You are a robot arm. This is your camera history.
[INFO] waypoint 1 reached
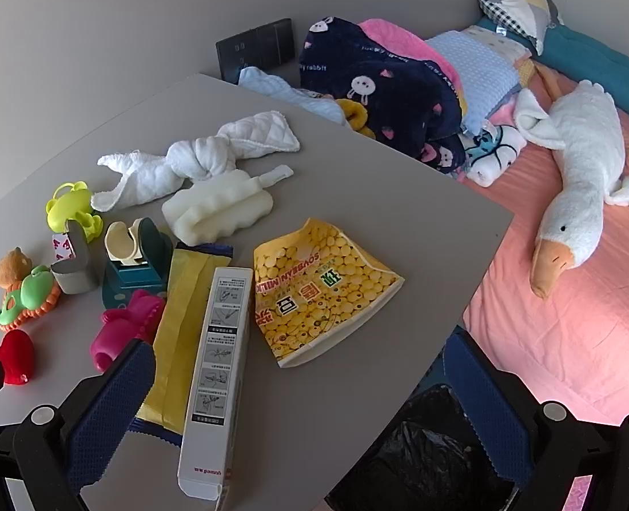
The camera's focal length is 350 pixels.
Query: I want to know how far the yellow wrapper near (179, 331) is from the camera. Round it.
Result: Roughly 20cm
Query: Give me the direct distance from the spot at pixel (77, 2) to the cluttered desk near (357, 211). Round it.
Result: Roughly 43cm
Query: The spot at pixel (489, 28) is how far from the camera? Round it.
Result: Roughly 128cm
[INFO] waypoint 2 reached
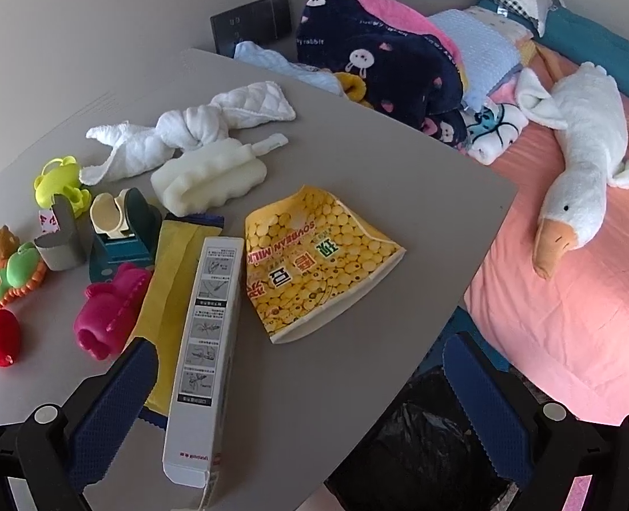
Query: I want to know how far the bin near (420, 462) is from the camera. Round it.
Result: Roughly 74cm
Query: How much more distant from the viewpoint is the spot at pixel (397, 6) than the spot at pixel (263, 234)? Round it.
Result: Roughly 31cm
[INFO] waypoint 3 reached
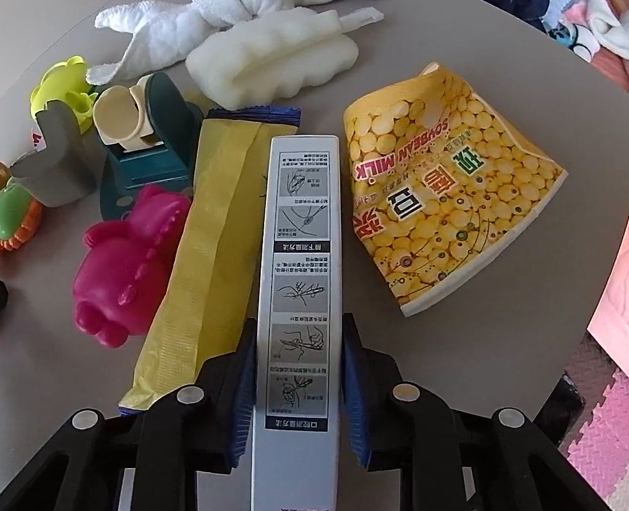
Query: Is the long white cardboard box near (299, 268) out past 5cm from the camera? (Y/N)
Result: Y
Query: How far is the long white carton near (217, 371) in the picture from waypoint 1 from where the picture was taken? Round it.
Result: Roughly 19cm
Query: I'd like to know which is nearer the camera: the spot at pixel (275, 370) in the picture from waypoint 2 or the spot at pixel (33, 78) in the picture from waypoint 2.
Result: The spot at pixel (275, 370) in the picture from waypoint 2
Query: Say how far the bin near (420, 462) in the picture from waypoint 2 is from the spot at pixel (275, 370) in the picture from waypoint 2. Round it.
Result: Roughly 77cm
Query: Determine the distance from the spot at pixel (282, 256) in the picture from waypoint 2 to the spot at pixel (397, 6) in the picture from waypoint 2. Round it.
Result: Roughly 58cm
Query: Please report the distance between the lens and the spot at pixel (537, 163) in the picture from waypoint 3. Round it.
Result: Roughly 13cm
